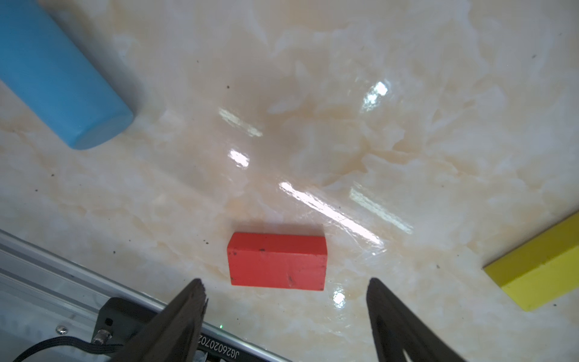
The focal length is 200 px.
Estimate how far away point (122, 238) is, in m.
0.145
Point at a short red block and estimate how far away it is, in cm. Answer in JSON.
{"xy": [272, 260], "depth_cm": 12.4}
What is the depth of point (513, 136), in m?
0.100
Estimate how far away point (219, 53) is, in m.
0.096
